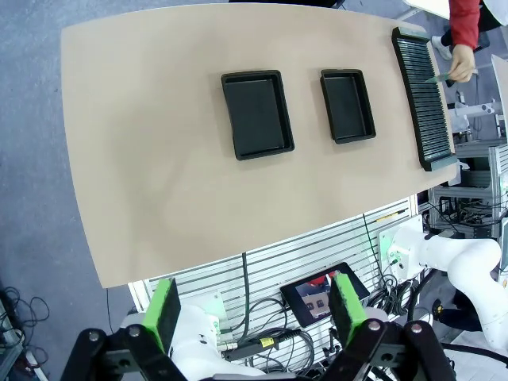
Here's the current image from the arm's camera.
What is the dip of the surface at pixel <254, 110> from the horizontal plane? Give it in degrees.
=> 1
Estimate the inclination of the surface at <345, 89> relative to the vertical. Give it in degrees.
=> 90
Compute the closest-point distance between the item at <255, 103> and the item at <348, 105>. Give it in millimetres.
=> 109
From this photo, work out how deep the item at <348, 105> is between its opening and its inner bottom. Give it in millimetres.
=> 29
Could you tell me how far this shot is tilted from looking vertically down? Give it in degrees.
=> 19
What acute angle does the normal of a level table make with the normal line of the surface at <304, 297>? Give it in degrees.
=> 57
